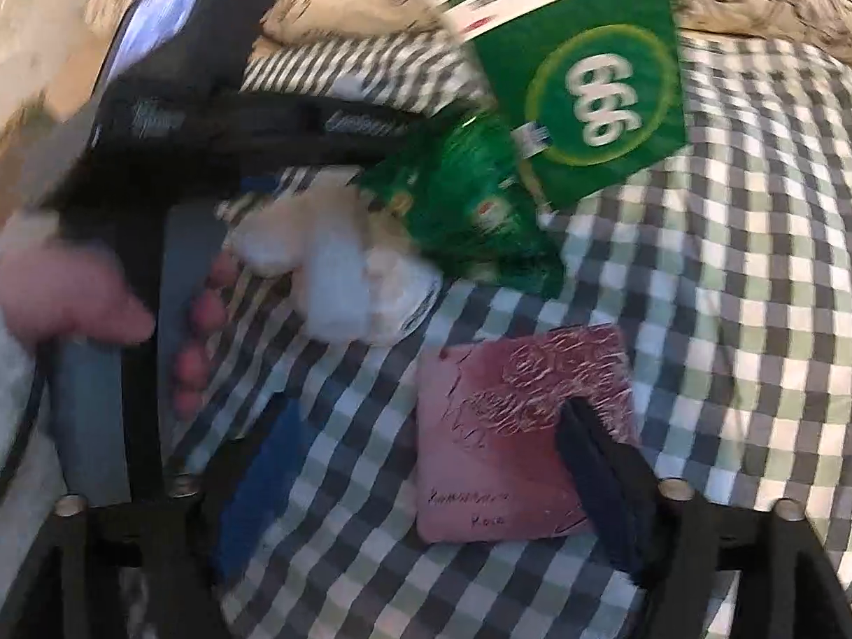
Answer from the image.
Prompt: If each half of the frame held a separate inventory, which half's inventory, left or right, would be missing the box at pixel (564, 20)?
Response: Left

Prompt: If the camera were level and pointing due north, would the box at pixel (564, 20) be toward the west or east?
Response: East

